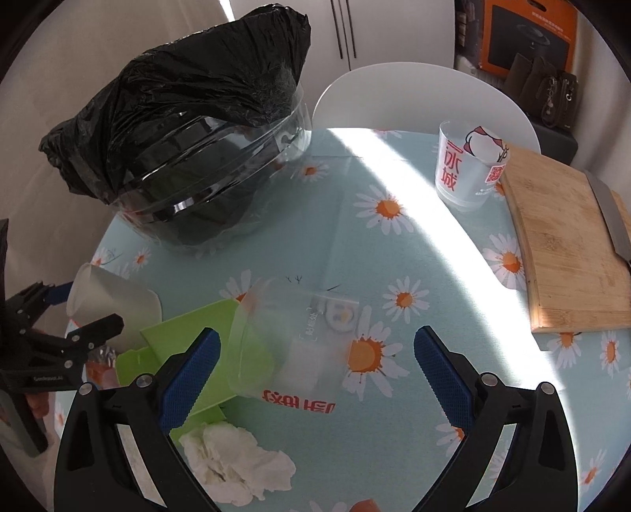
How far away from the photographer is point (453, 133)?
0.188 meters

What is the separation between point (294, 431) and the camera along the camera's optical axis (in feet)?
0.469

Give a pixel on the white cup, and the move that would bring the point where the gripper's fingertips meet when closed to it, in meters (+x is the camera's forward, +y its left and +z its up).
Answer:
(114,303), offset (0.024, 0.172, 0.001)

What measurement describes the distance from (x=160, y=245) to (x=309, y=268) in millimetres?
196

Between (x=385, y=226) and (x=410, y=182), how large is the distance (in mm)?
68

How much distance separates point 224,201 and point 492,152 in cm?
25.5

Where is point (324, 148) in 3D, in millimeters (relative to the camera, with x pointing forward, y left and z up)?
(285, -12, 145)

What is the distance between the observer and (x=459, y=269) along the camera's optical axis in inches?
7.07

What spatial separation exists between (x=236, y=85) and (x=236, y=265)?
157mm

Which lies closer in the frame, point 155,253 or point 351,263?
point 351,263

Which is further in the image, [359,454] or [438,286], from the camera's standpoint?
[438,286]

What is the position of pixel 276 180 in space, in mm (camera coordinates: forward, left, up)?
(212, 35, 75)

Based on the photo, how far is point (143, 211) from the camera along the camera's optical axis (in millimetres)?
154

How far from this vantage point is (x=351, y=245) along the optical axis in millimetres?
209

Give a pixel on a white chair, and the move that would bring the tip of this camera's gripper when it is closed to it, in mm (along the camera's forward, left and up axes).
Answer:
(418, 99), offset (174, -168, 302)

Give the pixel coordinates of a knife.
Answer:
(611, 217)

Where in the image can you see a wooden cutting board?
(568, 244)

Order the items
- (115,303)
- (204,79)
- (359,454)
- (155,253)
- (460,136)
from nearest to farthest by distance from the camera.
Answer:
1. (204,79)
2. (359,454)
3. (115,303)
4. (460,136)
5. (155,253)

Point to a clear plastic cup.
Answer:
(292, 339)

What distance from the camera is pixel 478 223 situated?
19.6cm

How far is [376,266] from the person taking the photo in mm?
195

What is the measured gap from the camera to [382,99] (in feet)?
1.047

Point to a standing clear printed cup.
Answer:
[469, 166]
